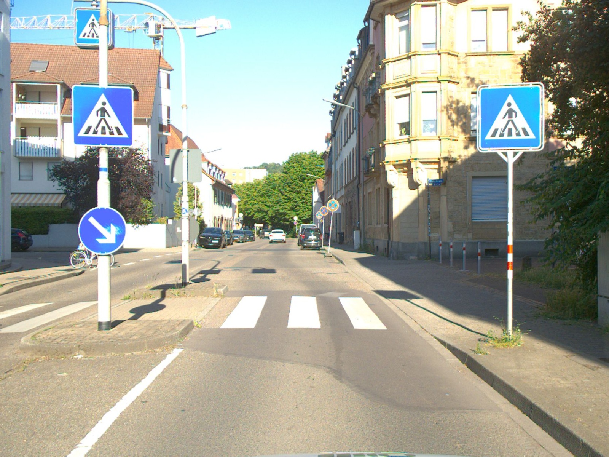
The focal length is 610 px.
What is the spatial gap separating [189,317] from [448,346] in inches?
183

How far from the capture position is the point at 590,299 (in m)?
9.35

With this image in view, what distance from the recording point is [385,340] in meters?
8.46

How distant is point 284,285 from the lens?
16.1m

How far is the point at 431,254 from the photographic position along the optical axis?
25477 mm

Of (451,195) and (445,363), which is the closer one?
(445,363)

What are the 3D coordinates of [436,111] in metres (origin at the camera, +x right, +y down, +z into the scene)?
(5.53, -4.66, 25.45)

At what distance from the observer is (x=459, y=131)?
2543 centimetres

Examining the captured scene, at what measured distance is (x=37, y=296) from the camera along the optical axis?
15372 mm

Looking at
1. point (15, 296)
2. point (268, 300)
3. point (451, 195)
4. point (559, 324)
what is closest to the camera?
point (559, 324)

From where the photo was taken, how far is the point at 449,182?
2557cm

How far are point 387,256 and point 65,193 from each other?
2961 cm

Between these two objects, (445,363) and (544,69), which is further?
(544,69)

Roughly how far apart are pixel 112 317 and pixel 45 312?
6.88 feet

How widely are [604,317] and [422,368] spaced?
3.77 metres

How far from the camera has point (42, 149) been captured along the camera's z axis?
1835 inches

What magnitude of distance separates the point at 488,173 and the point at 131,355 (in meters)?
20.7

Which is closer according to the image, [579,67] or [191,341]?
[191,341]

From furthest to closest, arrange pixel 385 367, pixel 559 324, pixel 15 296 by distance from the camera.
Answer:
pixel 15 296 → pixel 559 324 → pixel 385 367

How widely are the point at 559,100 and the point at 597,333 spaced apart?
3.60 m

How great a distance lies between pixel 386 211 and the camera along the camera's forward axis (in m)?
30.4

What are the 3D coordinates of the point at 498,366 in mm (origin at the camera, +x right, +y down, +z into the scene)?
(2121, 1436, 6616)

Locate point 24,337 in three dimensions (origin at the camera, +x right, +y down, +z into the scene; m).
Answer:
(-4.01, 1.50, 9.02)
